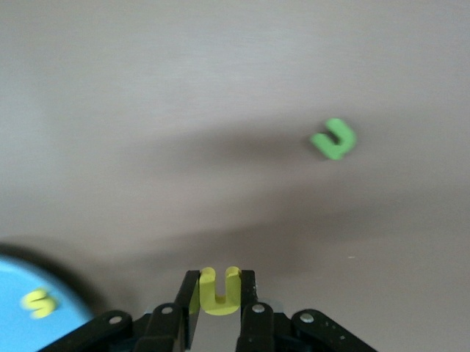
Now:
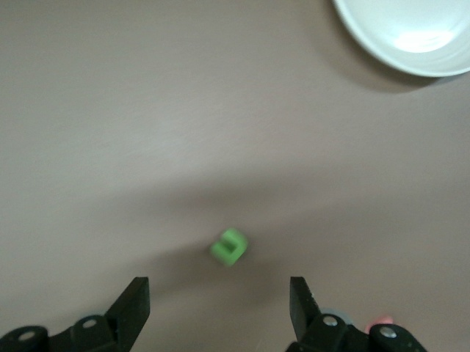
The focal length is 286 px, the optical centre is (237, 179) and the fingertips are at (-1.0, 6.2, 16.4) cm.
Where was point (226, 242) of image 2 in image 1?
[331, 133]
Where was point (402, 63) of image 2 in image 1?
out of view
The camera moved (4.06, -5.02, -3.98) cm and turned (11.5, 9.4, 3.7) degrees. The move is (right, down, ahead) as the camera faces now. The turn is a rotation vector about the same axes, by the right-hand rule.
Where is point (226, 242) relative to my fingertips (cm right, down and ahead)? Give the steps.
Match in image 1: (331, 133)
Lens distortion: small
Corrected for the turn = (331, 133) rotated by (-11.5, -9.4, -3.7) degrees = (279, 187)
Disparity in y = 187 − 242 = -55 px
Pixels from centre = 187 − 179 = 8 px
Depth = (focal length × move down − pixels from centre × move ahead) ÷ disparity = (286 × (-5.02) − 8 × (-3.98)) ÷ (-55) = (-1435.72 − (-31.84)) ÷ (-55) = -1403.88 ÷ (-55) = 25.5 cm
Right of the camera = (x − centre x) × depth ÷ focal length = (226 − 237) × 25.5 ÷ 286 = -1.0 cm
Down from the camera = (y − centre y) × depth ÷ focal length = (242 − 179) × 25.5 ÷ 286 = 5.6 cm
From the fingertips = (right, down, depth) − fingertips = (-1.0, 5.6, 25.5) − (-1.0, 6.2, 16.4) = (0.0, -0.6, 9.1) cm
Between the fingers? no
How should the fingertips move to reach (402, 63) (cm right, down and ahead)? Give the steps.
Match in image 1: out of view, so can't triangulate
Depth ≈ 25.4 cm
Right of the camera ≈ 14.9 cm
Down from the camera ≈ -10.4 cm
From the fingertips = (right, down, depth) − fingertips = (14.9, -10.4, 25.4) − (-1.0, 6.2, 16.4) = (15.9, -16.6, 9.0) cm
Between the fingers? no
